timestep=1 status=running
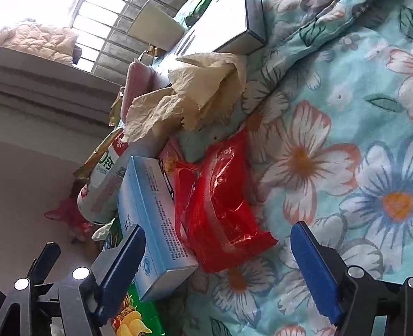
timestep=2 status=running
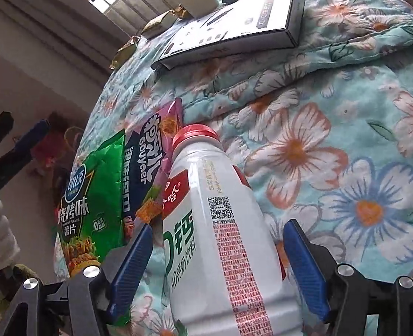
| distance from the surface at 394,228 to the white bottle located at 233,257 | 91 millimetres |
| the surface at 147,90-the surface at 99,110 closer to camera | the surface at 147,90 |
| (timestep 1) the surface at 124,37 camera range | 1951 millimetres |
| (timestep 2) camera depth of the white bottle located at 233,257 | 86 millimetres |
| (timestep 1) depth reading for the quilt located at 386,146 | 90 millimetres |
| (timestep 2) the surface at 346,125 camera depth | 132 millimetres |
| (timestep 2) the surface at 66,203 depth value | 267 millimetres |
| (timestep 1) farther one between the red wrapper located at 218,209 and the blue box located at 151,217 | the blue box |
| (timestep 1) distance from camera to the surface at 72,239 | 1345 millimetres |
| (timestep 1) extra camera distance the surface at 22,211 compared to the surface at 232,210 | 999 millimetres |
